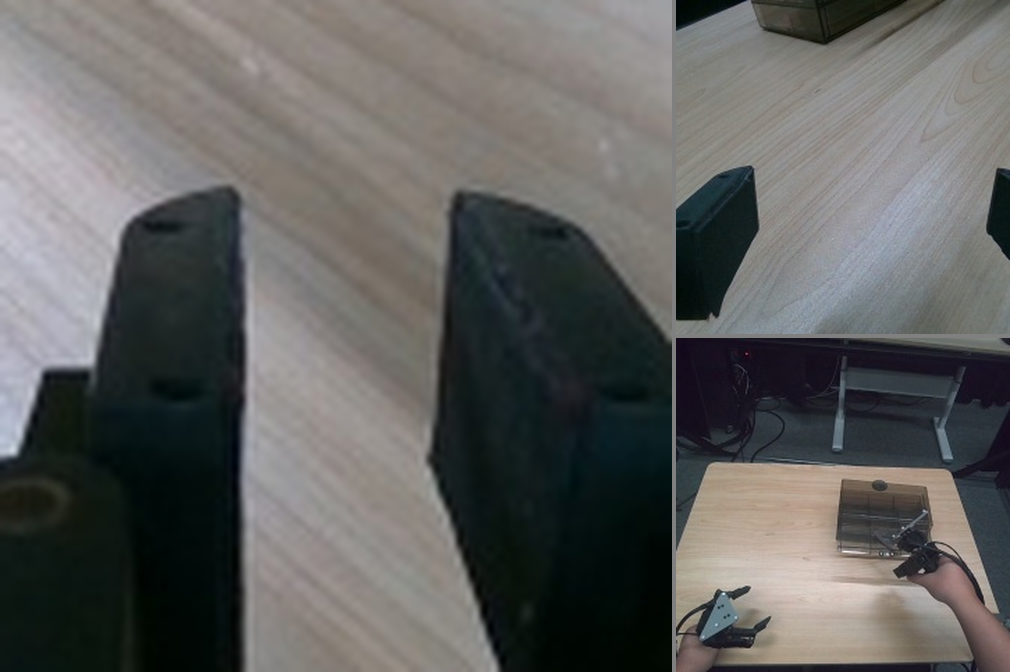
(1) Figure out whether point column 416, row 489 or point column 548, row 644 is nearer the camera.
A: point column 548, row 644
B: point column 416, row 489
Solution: A
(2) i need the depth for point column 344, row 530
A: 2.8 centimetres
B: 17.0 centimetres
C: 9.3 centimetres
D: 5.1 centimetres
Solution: B
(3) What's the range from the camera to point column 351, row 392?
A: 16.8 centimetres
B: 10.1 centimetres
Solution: A
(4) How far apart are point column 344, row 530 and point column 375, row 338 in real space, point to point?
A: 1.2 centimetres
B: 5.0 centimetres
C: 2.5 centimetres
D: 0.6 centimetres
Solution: C
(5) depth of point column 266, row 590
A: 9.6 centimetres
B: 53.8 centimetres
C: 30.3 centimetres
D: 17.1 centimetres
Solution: D
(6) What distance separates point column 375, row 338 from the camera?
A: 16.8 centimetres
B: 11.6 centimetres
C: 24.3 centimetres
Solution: A
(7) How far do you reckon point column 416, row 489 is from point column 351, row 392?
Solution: 1.5 centimetres
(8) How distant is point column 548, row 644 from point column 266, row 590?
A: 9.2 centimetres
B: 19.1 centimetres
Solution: A
